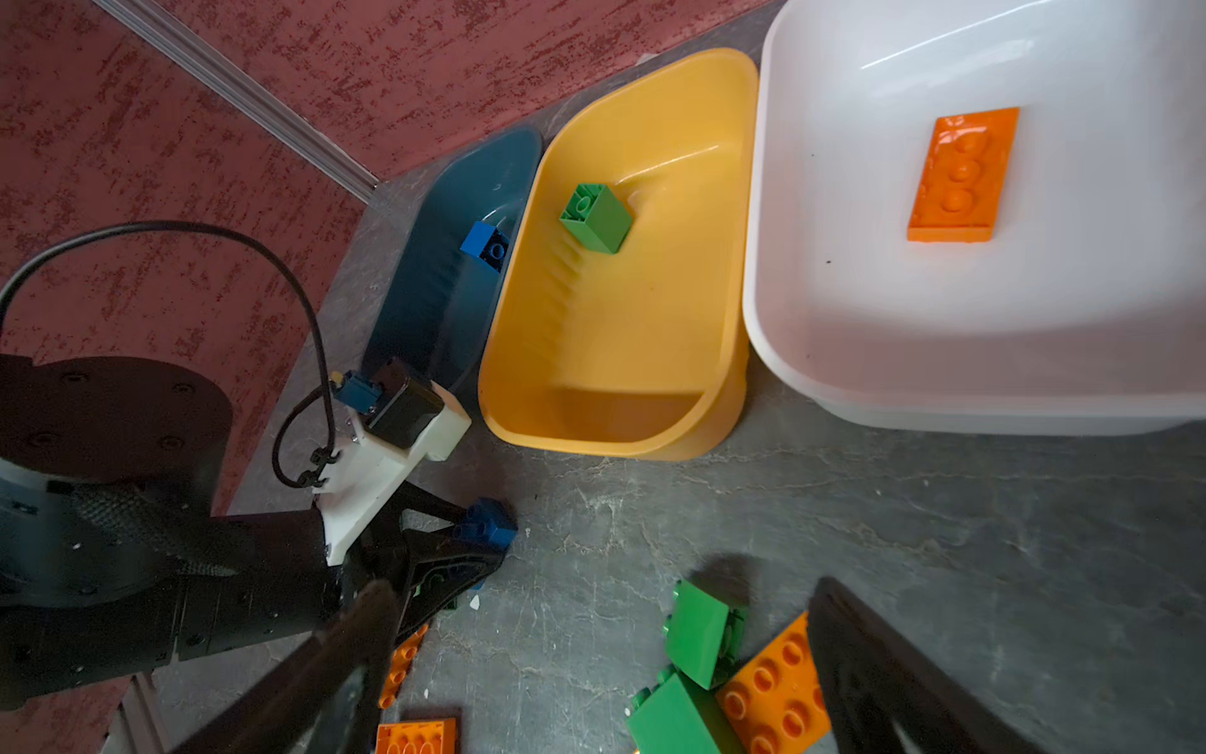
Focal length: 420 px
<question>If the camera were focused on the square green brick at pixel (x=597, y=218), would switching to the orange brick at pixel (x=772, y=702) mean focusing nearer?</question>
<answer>yes</answer>
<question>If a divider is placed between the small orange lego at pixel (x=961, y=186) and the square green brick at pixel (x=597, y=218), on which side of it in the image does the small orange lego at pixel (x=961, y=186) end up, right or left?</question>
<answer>right</answer>
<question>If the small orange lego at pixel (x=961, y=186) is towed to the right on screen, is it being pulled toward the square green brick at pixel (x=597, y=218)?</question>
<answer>no</answer>
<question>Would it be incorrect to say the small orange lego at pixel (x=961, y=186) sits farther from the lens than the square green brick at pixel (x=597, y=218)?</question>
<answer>yes</answer>
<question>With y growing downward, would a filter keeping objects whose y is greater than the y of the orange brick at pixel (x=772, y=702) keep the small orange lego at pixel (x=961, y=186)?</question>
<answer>no</answer>
